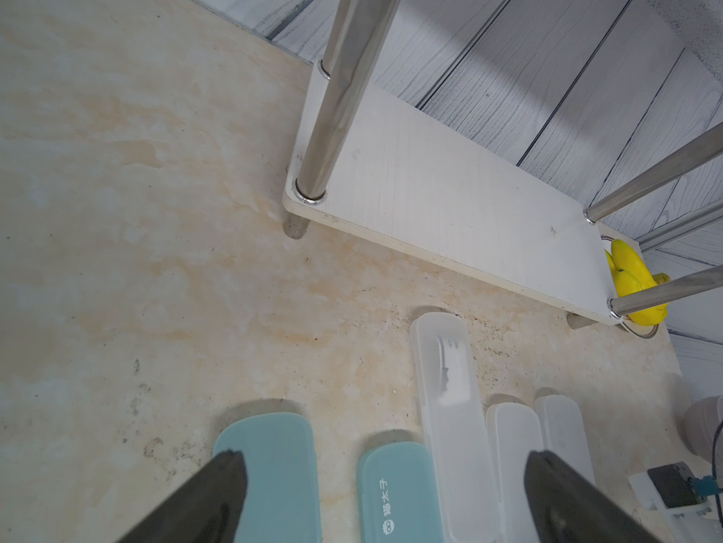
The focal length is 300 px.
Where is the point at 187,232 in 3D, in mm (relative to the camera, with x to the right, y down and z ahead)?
(-155, -31, 284)

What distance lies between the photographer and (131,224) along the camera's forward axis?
0.267 metres

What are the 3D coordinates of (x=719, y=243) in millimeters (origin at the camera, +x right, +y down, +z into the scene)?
(746, -56, 596)

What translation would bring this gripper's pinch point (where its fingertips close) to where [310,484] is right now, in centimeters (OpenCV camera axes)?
(-4.5, 10.3, 14.3)

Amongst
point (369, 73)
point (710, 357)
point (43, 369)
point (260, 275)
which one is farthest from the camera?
point (710, 357)

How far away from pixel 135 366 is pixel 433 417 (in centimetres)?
26.1

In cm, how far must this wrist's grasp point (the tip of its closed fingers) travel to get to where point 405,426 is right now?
22.9

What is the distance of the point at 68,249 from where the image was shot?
24.3cm

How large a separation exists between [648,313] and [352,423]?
1.791 ft

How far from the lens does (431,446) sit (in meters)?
0.298

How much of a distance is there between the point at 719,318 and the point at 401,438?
0.735 meters

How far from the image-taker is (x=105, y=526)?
0.192 metres

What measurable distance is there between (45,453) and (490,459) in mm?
364

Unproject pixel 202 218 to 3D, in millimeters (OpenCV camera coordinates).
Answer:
(-147, -44, 293)

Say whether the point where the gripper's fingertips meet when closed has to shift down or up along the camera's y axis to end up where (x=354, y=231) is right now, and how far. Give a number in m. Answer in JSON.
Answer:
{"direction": "up", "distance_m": 0.089}

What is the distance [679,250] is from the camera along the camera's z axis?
25.64 inches

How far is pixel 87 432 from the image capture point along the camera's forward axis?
0.207 meters

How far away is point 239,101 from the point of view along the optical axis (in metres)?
0.363

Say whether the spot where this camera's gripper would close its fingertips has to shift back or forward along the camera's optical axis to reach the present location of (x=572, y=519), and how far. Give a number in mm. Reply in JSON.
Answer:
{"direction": "back", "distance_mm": 29}

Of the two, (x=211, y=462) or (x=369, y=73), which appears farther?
(x=369, y=73)

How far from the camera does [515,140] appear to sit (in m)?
0.533

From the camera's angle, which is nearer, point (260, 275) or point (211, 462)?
point (211, 462)

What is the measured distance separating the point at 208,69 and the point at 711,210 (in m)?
0.939

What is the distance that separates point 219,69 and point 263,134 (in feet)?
0.286

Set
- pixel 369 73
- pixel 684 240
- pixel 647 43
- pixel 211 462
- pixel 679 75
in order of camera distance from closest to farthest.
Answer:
pixel 211 462
pixel 369 73
pixel 647 43
pixel 679 75
pixel 684 240

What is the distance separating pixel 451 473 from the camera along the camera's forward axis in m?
0.291
